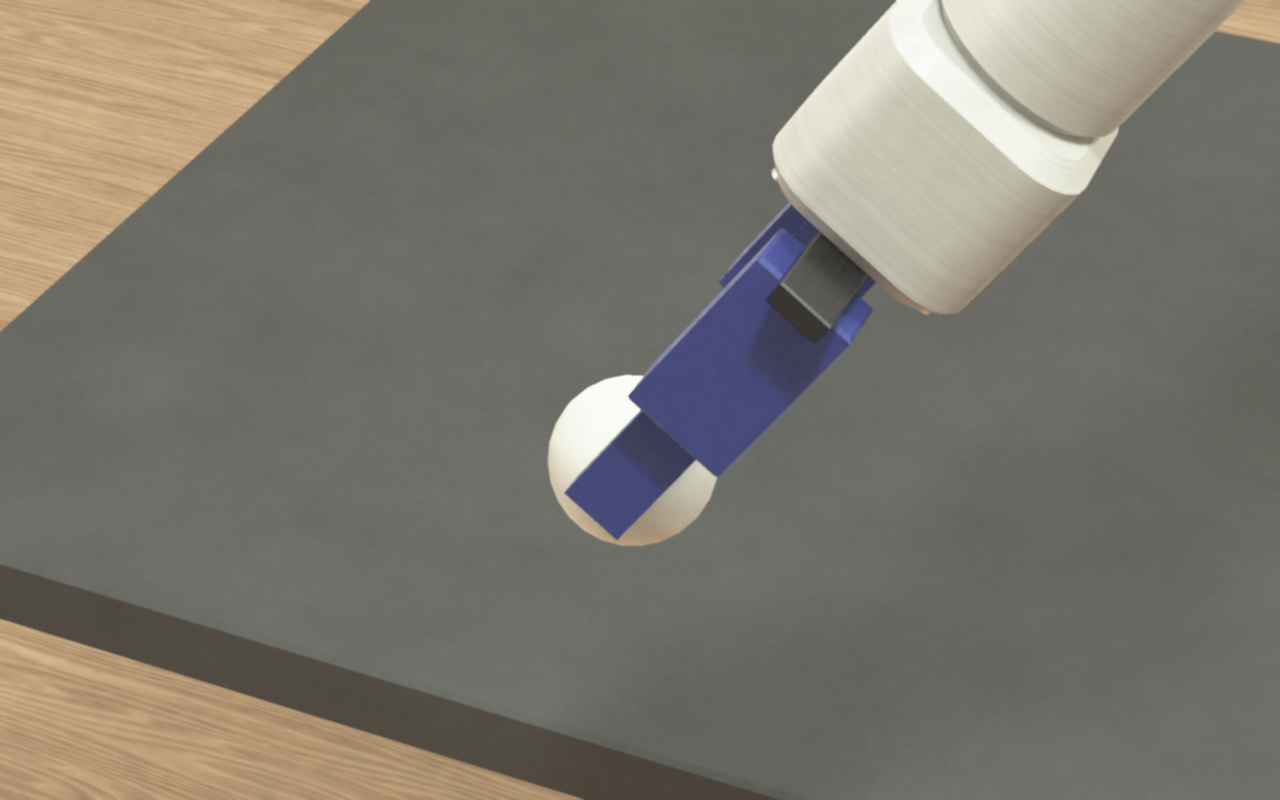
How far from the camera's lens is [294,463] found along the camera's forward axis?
1124 millimetres

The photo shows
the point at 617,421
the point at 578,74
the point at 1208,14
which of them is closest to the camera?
the point at 1208,14

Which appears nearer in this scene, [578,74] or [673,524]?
[673,524]

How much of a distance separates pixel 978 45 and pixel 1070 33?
2.0 centimetres

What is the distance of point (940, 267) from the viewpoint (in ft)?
2.125

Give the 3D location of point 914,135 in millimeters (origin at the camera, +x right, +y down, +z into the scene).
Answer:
(56, -54, 636)

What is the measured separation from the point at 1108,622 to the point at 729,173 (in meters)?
0.316

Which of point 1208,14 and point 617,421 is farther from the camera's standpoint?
point 617,421

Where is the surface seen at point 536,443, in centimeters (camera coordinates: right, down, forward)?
(-3.8, 1.6, 113.2)

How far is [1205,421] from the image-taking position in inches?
44.73

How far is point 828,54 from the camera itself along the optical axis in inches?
53.69

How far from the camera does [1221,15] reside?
0.624 meters

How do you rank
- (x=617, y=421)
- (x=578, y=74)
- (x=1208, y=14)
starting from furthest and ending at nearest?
(x=578, y=74) → (x=617, y=421) → (x=1208, y=14)

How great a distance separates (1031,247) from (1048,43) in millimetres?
614

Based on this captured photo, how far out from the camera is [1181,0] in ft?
2.017

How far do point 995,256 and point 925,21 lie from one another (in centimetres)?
5.1

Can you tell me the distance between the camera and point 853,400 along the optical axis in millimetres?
1151

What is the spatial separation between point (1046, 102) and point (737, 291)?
7.6cm

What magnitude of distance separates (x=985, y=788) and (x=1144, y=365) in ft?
0.803

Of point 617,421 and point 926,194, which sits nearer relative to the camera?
point 926,194

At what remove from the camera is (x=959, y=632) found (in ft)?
3.414

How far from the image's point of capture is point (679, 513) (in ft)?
2.355

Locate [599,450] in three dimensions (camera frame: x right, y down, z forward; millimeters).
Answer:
(-9, 12, 711)
